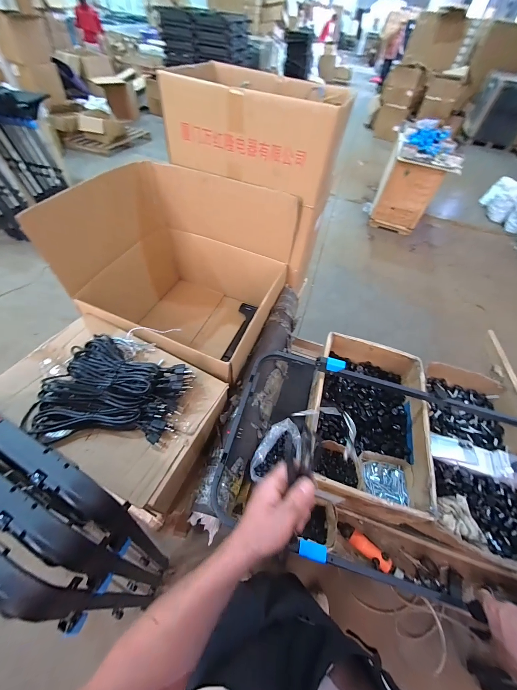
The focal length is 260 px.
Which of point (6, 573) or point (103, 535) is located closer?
point (6, 573)

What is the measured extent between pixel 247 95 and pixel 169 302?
2.625 feet

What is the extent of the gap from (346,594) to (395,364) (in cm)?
110.8

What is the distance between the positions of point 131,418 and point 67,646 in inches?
54.29

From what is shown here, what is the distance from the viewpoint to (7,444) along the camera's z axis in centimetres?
47.8

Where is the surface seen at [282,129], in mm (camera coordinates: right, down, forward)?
(67, -607, 736)

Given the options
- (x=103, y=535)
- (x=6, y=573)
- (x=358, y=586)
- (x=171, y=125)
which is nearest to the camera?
(x=6, y=573)

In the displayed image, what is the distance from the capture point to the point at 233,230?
1093 millimetres

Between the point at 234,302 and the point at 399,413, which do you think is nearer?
the point at 399,413

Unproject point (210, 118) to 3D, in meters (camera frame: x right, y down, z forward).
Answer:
(-0.143, -0.676, 0.780)

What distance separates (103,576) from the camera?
0.528m

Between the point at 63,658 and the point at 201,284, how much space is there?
175.5 centimetres

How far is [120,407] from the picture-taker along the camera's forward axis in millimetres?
684

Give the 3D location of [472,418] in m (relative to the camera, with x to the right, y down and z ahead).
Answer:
(0.764, 0.262, 0.932)

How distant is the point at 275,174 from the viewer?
84.1 centimetres

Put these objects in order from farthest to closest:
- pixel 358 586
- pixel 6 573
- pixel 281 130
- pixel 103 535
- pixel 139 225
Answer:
pixel 358 586 → pixel 139 225 → pixel 281 130 → pixel 103 535 → pixel 6 573

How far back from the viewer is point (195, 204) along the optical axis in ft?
3.409

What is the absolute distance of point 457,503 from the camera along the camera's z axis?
72.7 cm

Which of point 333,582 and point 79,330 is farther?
point 333,582

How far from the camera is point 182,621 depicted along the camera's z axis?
0.325 metres

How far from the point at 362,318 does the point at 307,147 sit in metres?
1.596

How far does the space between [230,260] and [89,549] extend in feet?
3.464

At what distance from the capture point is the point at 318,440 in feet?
2.807
